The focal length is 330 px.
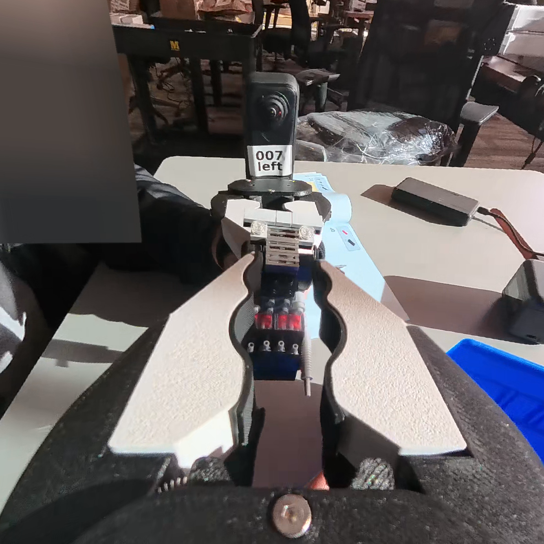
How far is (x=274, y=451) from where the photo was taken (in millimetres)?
263

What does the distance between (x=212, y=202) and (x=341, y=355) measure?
0.652ft

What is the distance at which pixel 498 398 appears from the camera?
228 millimetres

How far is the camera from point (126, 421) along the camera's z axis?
68 millimetres

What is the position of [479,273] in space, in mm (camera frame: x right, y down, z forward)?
(280, 3, 423)

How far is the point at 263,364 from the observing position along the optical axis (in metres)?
0.181

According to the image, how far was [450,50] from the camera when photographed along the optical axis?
1180 mm

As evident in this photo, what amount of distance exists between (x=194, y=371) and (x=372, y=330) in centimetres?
4.9

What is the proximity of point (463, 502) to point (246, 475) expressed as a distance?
23.8 cm

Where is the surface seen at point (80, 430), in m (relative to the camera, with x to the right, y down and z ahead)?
(-0.038, 0.032, 0.066)

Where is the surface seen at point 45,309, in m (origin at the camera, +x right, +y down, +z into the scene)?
(-0.257, 0.046, 0.392)

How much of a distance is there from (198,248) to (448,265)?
1.076 ft

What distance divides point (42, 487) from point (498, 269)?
0.512 m

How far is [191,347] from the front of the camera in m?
0.086

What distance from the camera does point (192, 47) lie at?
5.487ft

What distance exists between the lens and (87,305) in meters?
0.384

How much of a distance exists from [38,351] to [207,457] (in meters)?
0.385

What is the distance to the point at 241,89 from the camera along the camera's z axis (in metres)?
3.779
